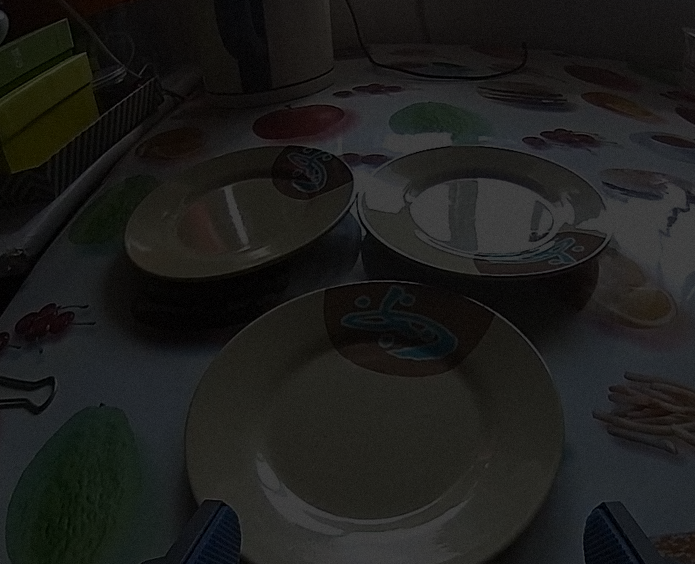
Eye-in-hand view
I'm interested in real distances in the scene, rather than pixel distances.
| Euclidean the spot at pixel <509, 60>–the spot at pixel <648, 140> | 261 millimetres |
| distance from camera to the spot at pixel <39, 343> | 269 millimetres |
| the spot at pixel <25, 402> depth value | 235 millimetres |
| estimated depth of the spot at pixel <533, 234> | 278 millimetres |
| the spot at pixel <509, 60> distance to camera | 604 millimetres |
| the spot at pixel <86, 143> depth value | 452 millimetres |
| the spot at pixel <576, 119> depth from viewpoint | 437 millimetres |
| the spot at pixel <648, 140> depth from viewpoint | 406 millimetres |
